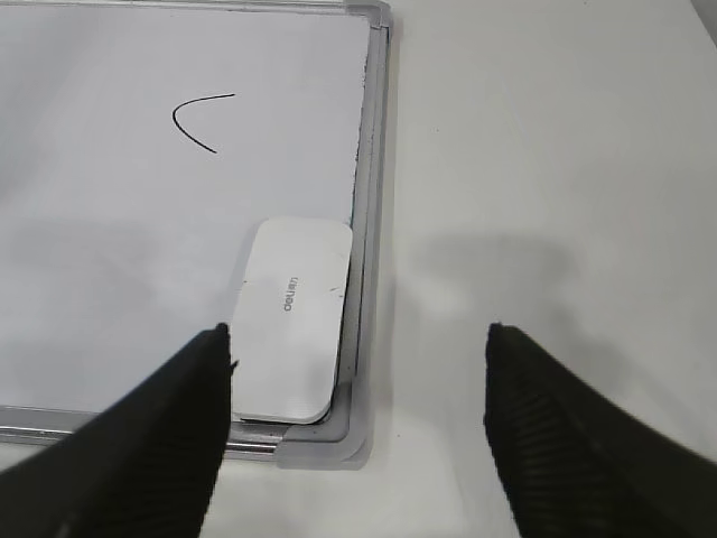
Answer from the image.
(1) Depth of the point at x=295, y=371 from the viewer in mm?
Solution: 292 mm
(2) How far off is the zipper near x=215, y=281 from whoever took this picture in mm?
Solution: not found
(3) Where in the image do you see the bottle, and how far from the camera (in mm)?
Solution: not visible
(4) What's the depth of the white table near x=538, y=168 in this frame in mm?
Solution: 439 mm
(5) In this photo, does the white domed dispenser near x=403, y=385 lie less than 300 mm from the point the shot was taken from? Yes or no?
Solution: no white domed dispenser in view
(6) Q: distance between the point at x=170, y=246 and the point at x=471, y=144 in mm?
Solution: 249 mm
